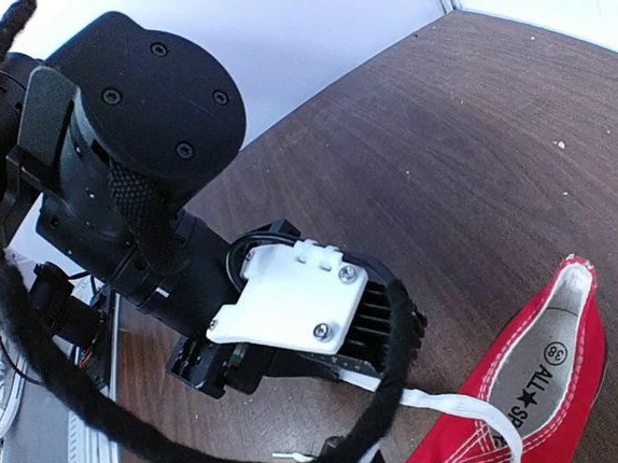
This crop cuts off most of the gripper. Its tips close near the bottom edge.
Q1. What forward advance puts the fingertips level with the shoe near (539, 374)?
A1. about 6.6 cm

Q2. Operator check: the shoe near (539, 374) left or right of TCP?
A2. right

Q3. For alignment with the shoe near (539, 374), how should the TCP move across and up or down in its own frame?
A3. right: 10.1 cm and down: 3.7 cm

